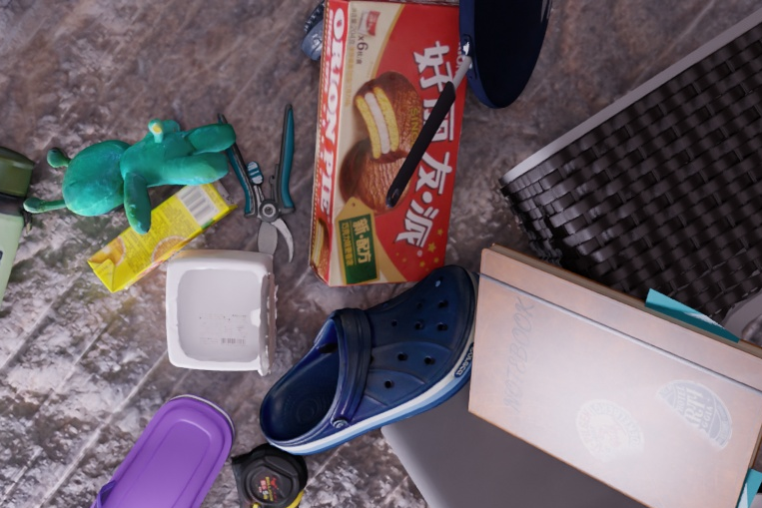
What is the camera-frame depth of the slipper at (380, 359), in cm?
81.3
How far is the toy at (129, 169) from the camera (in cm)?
81.0
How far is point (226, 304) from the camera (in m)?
0.762
